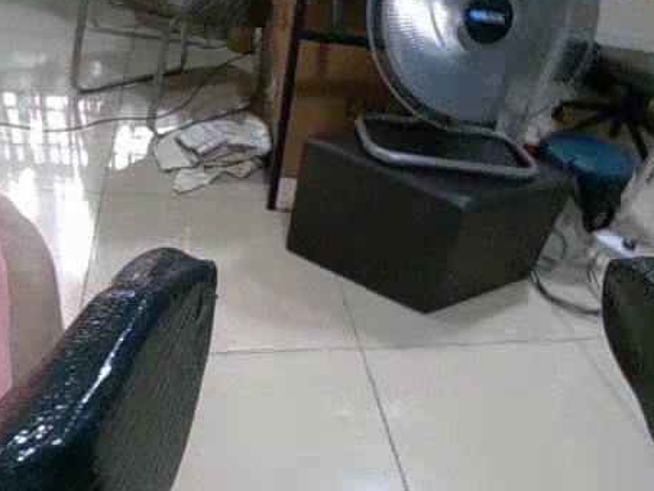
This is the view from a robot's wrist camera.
Need depth of point (255, 371) from the camera. [centimeters] Round it.

105

Need depth of point (356, 455) from the camera. [centimeters] Round it.

95

Need depth of point (410, 106) from the camera. [centimeters] Round it.

112

Need depth of point (459, 345) from the camera. [centimeters] Round it.

117

Need depth of point (278, 91) from the camera. [centimeters] Round it.

148

Need depth of point (91, 315) from the camera. [centimeters] Round it.

8

Guess how far point (239, 162) is from the lens. [centimeters] Round it.

152

